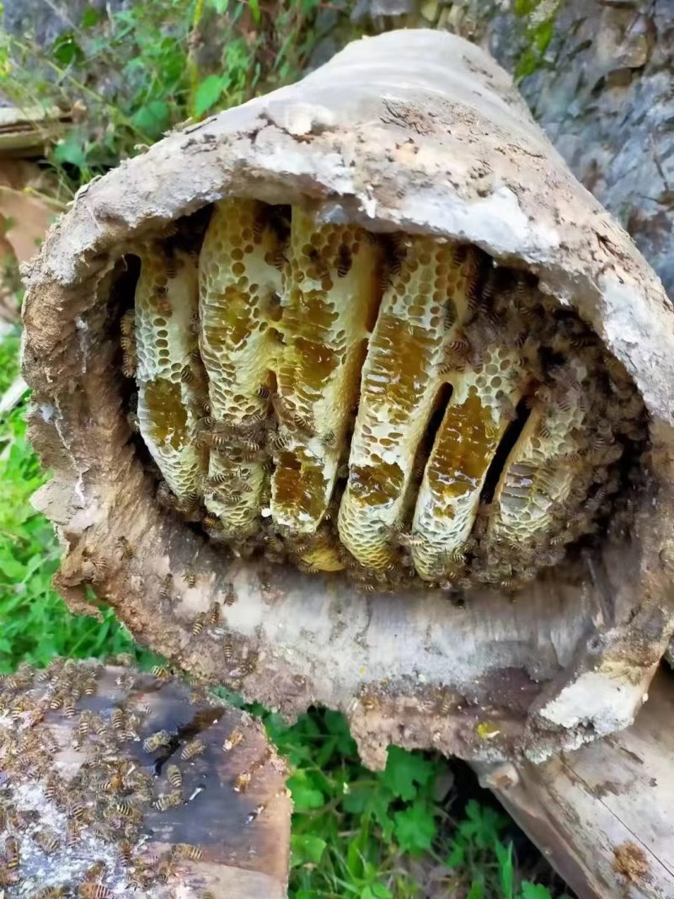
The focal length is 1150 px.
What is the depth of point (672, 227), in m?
0.760
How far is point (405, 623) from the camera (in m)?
0.718
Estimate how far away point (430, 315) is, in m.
0.556
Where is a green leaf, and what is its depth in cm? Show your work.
Position in the image: (406, 773)
Endpoints: (379, 777), (435, 767)
Apparent span = sqrt((435 - 379)^2 + (777 - 767)^2) = 57 px
True span: about 4.0 cm
Distance = focal length * true span / apparent span = 1150 * 4.0 / 57 = 80.7 cm
